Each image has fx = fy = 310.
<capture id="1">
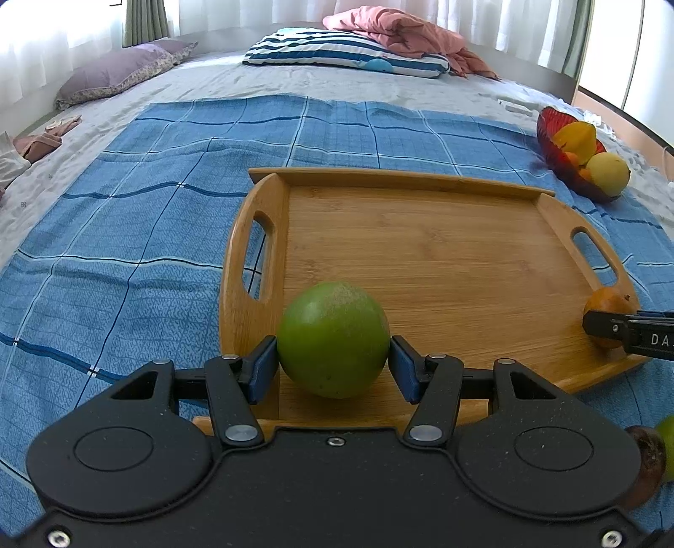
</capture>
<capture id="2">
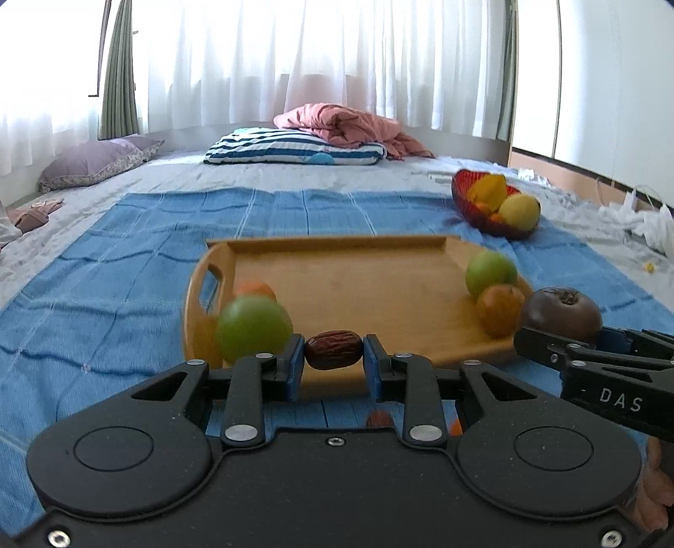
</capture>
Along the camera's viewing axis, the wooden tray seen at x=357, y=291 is 13.8 in out.
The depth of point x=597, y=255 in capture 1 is 10.9 in.
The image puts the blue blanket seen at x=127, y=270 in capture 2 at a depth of 14.0 in.
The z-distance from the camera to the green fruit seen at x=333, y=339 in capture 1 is 5.0 in.
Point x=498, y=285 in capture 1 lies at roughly 9.4 in from the camera.
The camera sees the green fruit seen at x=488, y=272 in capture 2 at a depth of 12.2 in.
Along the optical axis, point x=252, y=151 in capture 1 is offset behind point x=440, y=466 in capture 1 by 12.2 in.
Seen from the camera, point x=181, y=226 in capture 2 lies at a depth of 18.2 in.
